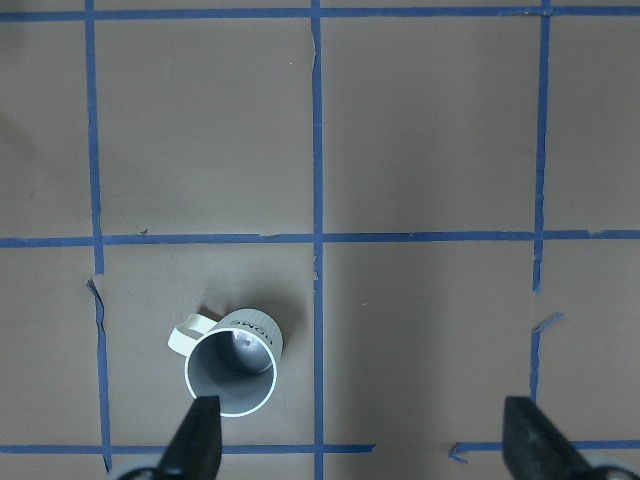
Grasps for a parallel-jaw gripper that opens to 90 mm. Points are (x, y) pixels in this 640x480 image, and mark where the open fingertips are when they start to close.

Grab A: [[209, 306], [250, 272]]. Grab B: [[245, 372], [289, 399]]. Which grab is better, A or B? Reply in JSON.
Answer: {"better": "B", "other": "misses"}

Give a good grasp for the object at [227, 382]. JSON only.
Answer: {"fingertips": [[217, 317], [219, 406]]}

